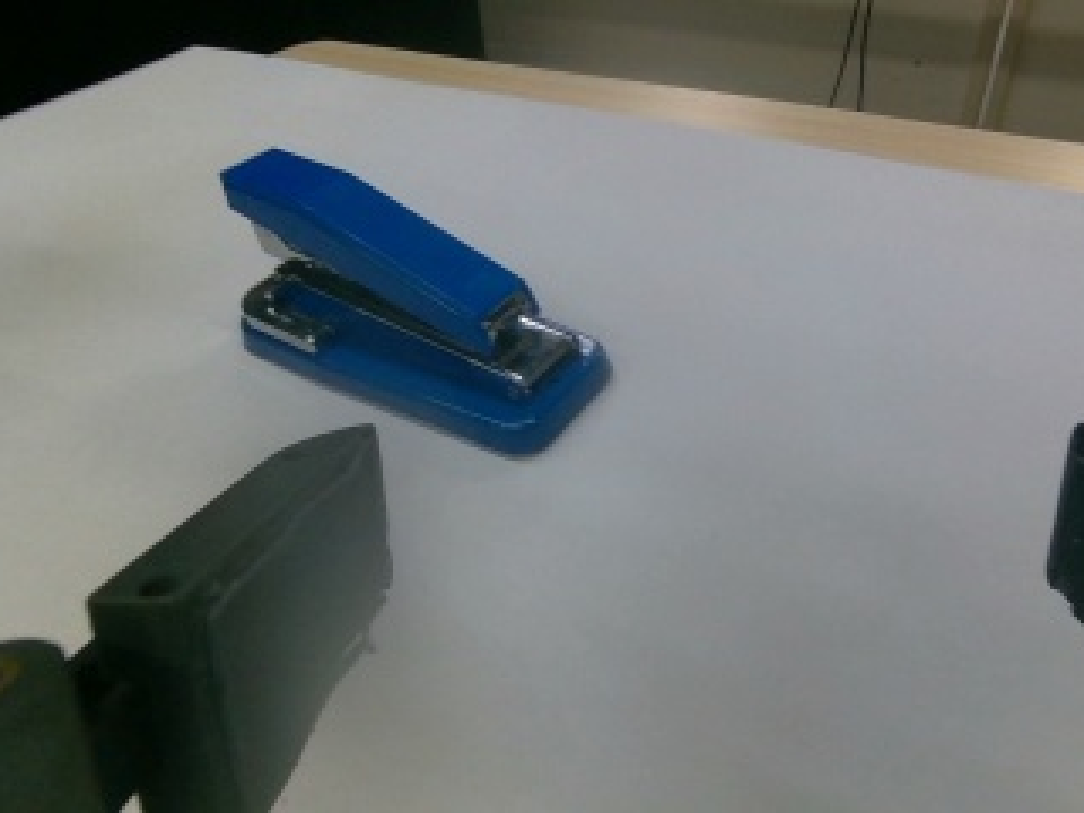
### I'd like to know the width of the blue stapler. No need to be exact.
~60 mm

### The blue stapler — depth? No need to be exact.
~233 mm

